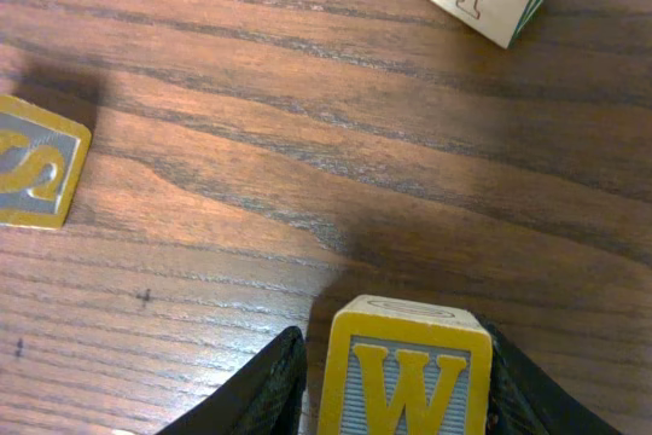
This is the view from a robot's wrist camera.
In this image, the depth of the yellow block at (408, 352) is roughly 7.0 cm.
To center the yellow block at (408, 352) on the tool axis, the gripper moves 0.5 cm right and 2.0 cm up.
